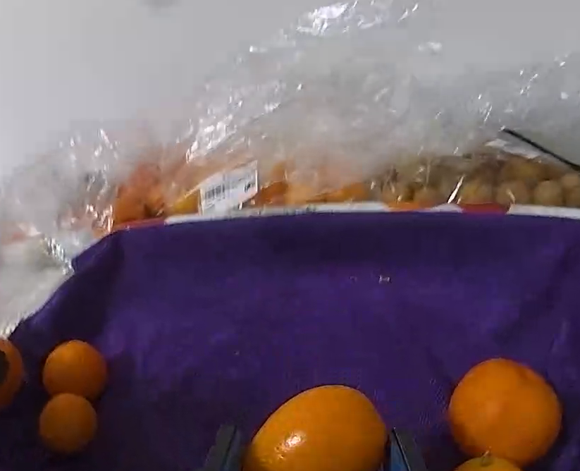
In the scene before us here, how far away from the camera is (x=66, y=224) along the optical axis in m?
0.372

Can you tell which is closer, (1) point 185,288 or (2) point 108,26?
(1) point 185,288

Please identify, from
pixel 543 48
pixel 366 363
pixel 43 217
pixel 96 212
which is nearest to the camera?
pixel 366 363

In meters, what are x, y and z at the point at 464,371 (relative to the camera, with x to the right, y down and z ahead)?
(0.077, 0.057, 0.173)

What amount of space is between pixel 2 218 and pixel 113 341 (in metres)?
0.239

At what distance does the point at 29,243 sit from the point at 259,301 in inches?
11.46

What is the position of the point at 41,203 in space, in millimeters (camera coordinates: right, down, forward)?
(-259, -46, 404)

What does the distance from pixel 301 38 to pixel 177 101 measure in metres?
0.157

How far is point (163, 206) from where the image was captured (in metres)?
0.383

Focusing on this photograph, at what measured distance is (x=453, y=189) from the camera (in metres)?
0.286

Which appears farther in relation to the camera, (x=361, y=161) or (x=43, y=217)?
(x=43, y=217)

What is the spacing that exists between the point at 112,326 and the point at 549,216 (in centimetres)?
27.9

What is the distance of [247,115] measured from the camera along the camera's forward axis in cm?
36.3

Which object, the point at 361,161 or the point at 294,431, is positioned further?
the point at 361,161

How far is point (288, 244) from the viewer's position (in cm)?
26.9

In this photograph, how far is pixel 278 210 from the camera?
0.954 feet

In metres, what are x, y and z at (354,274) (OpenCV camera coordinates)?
(0.037, 0.023, 0.251)

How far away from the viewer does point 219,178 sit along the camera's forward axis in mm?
364

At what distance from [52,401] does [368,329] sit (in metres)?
0.168

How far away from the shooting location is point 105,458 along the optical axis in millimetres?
179

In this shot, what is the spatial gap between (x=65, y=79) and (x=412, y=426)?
1.709 ft

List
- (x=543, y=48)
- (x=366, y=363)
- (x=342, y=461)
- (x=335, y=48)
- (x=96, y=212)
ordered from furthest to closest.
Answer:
(x=96, y=212), (x=335, y=48), (x=543, y=48), (x=366, y=363), (x=342, y=461)

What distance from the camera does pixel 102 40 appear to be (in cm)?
42.2
